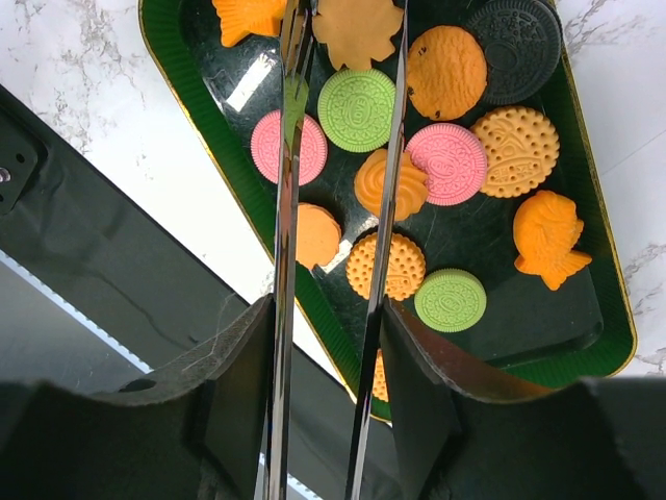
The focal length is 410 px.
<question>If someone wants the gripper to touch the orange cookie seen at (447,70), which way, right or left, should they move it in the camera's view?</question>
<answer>right</answer>
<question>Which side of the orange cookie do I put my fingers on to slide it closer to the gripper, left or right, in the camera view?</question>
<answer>right</answer>
